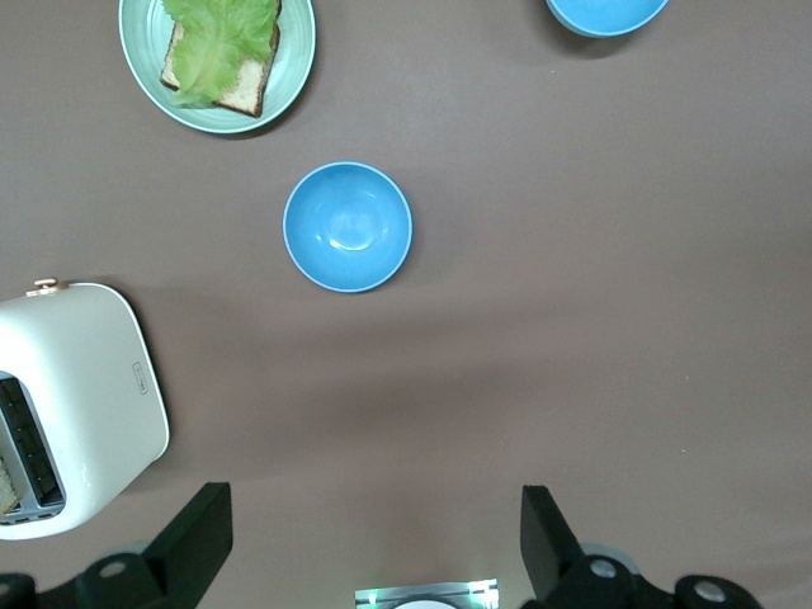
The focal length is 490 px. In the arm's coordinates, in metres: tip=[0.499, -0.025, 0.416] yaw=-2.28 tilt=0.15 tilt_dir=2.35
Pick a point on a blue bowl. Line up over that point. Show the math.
Blue bowl: pixel (348, 216)
Where the gripper would land: (405, 276)
Error right in the image ~ -0.061 m
Error up in the image ~ 0.071 m
Image right, in the arm's axes = (cos(yaw), sin(yaw)) = (cos(-2.28), sin(-2.28)) = (-0.651, -0.759)
Image up, in the arm's axes = (-sin(yaw), cos(yaw)) = (0.759, -0.651)
Move = error right * image right + error up * image up = -0.061 * (-0.651, -0.759) + 0.071 * (0.759, -0.651) = (0.094, 0.000) m
New position = tip + move = (0.499, -0.025) + (0.094, 0.000) = (0.593, -0.025) m
Distance to move = sqrt(0.094**2 + 0.000**2) = 0.094 m
Lined up to begin with (within 0.02 m)? 0.094 >= 0.02, so no
